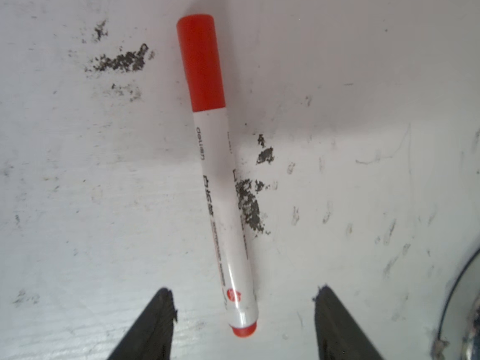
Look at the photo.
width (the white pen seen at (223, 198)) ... 1.5 centimeters
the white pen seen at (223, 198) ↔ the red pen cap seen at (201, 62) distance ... 5.9 centimeters
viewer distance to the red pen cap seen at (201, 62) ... 12.3 centimeters
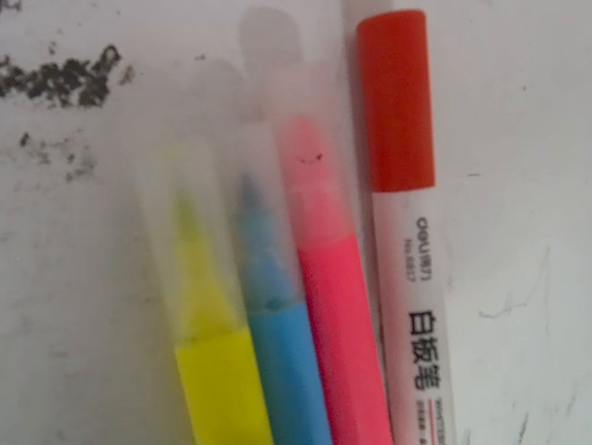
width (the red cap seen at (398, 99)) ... 1.6 centimeters
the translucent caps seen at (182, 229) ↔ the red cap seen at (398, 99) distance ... 5.6 centimeters
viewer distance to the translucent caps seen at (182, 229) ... 10.0 centimeters
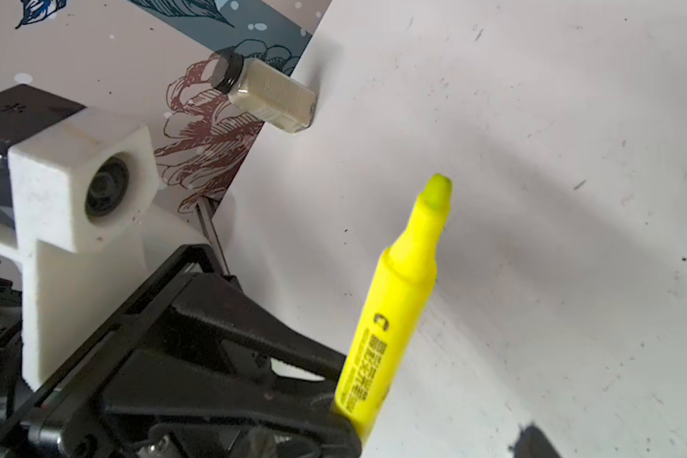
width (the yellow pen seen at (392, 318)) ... 1.4 centimeters
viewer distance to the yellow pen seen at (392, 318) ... 12.4 centimeters
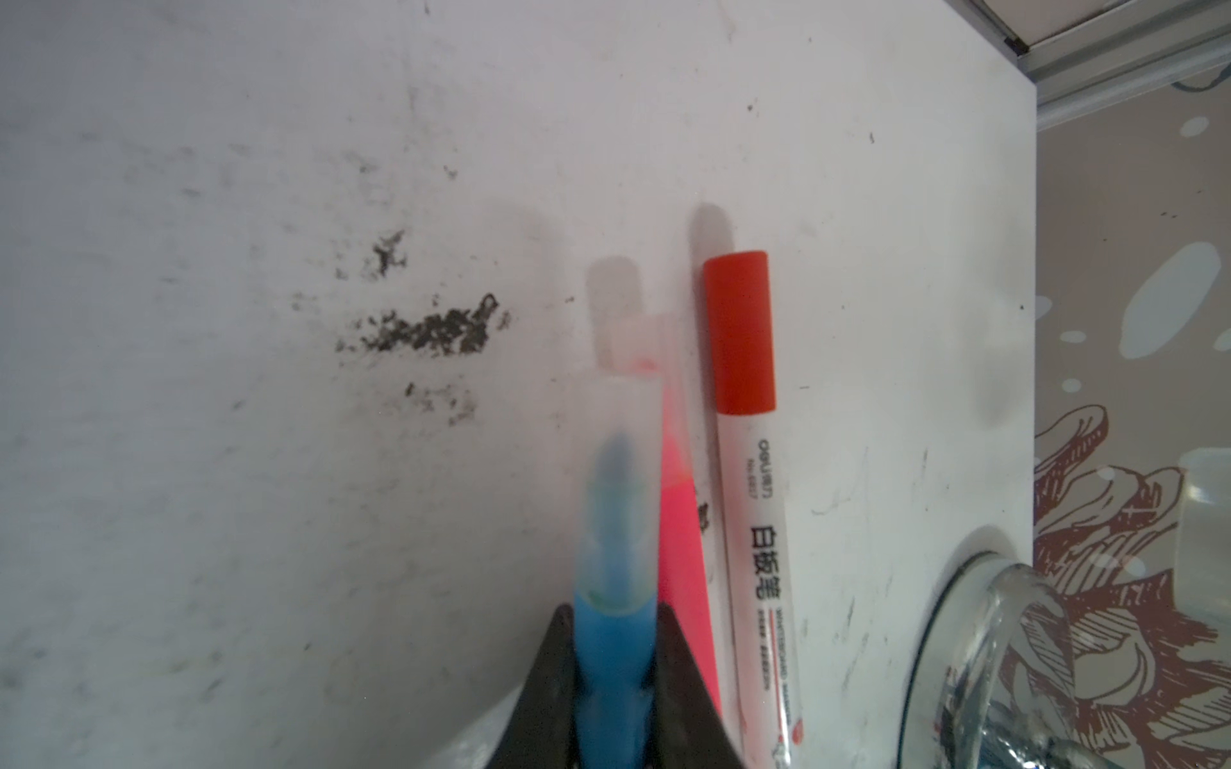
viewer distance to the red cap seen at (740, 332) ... 10.8 centimeters
